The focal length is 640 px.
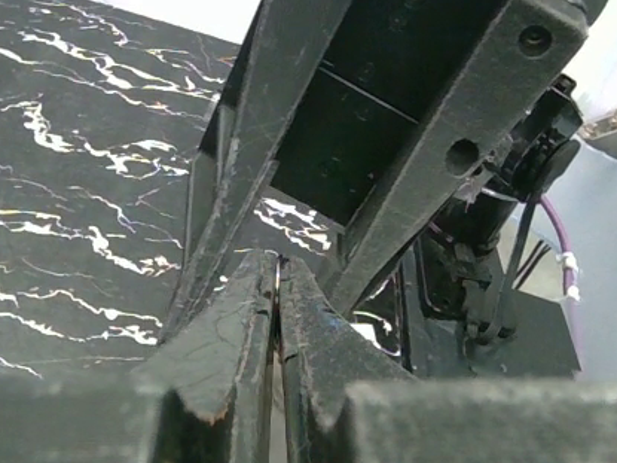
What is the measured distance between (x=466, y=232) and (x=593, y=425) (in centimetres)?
47.5

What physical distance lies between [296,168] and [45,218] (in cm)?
25.4

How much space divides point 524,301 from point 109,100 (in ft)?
1.186

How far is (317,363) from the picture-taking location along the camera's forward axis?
0.276ft

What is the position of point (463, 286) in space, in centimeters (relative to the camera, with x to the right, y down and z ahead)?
(11.0, 3.9, 46.7)

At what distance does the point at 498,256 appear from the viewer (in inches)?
20.24

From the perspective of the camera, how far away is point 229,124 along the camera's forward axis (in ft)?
0.620

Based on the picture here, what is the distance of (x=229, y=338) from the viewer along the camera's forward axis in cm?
9.4

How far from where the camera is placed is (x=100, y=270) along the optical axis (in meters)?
0.384

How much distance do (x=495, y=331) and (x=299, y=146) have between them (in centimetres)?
28.6

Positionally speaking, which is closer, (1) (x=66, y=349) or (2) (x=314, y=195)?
(2) (x=314, y=195)

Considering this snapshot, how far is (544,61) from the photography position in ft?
0.504

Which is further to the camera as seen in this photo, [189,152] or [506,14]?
[189,152]

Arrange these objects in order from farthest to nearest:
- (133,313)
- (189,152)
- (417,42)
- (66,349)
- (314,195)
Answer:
(189,152) → (133,313) → (66,349) → (314,195) → (417,42)

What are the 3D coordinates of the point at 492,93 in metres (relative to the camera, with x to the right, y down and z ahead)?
(0.045, -0.034, 0.158)

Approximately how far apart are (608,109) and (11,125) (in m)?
0.641

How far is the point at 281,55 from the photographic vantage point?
0.158m

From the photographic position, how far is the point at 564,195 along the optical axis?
635mm

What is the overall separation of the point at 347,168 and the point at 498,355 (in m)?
0.284

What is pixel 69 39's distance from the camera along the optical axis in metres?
0.566

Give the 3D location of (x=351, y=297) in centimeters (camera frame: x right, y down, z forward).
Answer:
(1.1, 1.6, 16.2)

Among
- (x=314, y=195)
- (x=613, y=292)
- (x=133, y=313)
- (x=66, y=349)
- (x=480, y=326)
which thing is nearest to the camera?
(x=314, y=195)

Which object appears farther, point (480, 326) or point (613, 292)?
point (613, 292)
